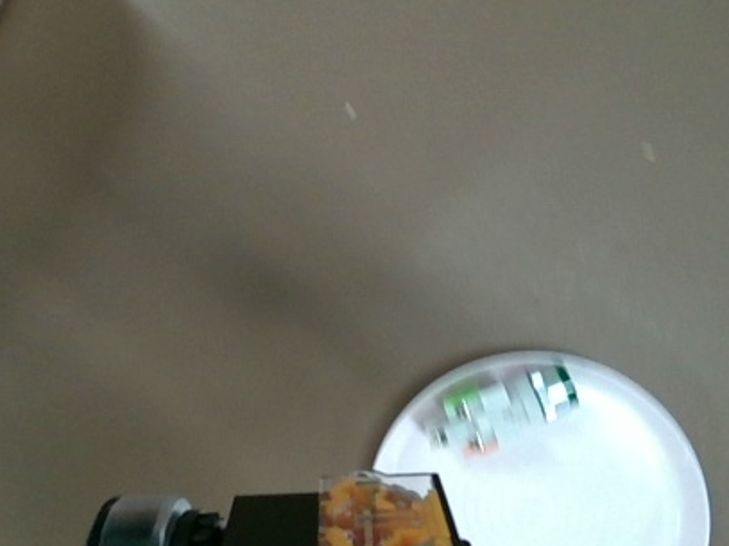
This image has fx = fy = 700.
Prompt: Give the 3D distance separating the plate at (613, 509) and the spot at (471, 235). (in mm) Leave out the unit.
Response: 175

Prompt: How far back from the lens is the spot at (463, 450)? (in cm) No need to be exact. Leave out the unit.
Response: 40

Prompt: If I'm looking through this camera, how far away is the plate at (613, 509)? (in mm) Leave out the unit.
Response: 392

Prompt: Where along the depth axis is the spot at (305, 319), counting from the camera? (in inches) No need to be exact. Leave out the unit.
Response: 16

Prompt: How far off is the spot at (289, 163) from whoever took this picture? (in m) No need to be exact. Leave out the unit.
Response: 0.42

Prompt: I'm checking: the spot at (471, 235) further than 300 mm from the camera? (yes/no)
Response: Yes.

